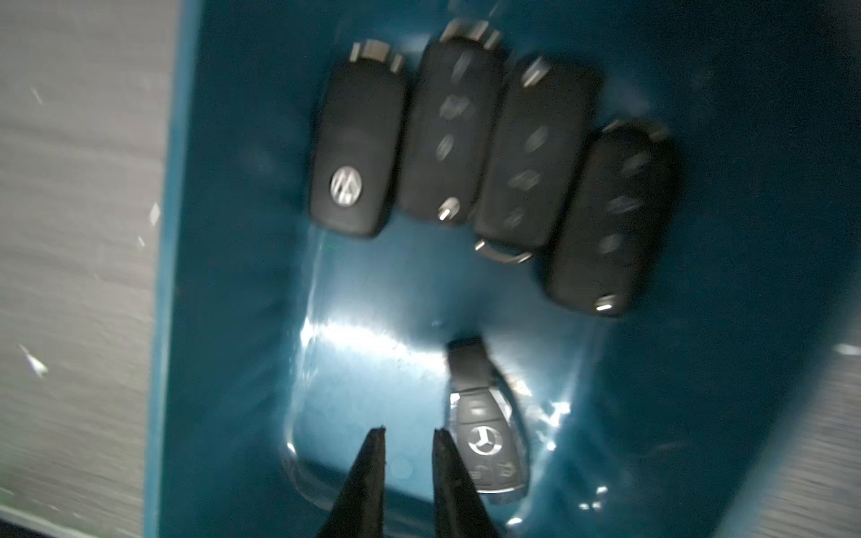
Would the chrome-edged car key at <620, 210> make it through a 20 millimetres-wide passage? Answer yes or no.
no

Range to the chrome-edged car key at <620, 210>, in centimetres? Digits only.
9.9

